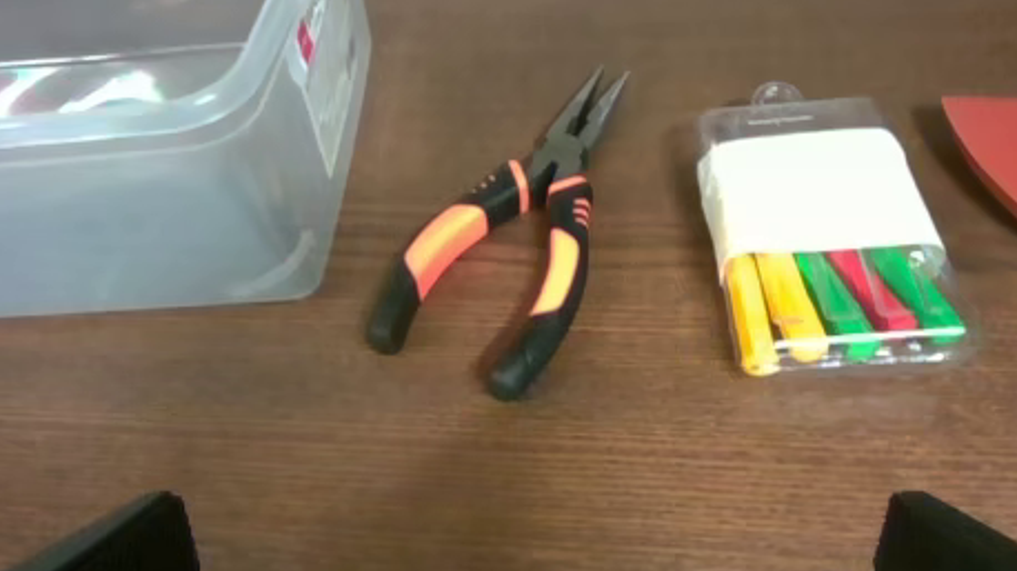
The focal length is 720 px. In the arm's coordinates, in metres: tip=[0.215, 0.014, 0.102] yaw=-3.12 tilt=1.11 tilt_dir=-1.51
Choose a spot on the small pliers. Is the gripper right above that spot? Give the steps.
Small pliers: at (540, 181)
Where the gripper would land: below the image
Offset right in the image ≈ -0.003 m
Offset up in the image ≈ 0.169 m
Image right, in the arm's axes = (cos(yaw), sin(yaw)) = (cos(-3.12), sin(-3.12)) = (-1.000, -0.022)
Image up, in the arm's axes = (-sin(yaw), cos(yaw)) = (0.022, -1.000)
Move = offset right × image right + offset up × image up = -0.003 × (-1.000, -0.022) + 0.169 × (0.022, -1.000) = (0.007, -0.169) m
Goal = tip + move = (0.215, 0.014) + (0.007, -0.169) = (0.222, -0.155) m
Distance to move = √(0.007² + (-0.169)²) = 0.169 m
Lined up (within 0.02 m)? 0.169 ≥ 0.02, so no
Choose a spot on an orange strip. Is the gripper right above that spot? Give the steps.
Orange strip: at (456, 229)
Where the gripper would land: below the image
Offset right in the image ≈ -0.034 m
Offset up in the image ≈ 0.141 m
Image right, in the arm's axes = (cos(yaw), sin(yaw)) = (cos(-3.12), sin(-3.12)) = (-1.000, -0.022)
Image up, in the arm's axes = (-sin(yaw), cos(yaw)) = (0.022, -1.000)
Move = offset right × image right + offset up × image up = -0.034 × (-1.000, -0.022) + 0.141 × (0.022, -1.000) = (0.037, -0.140) m
Goal = tip + move = (0.215, 0.014) + (0.037, -0.140) = (0.252, -0.126) m
Distance to move = √(0.037² + (-0.140)²) = 0.145 m
Lined up (within 0.02 m)? 0.145 ≥ 0.02, so no
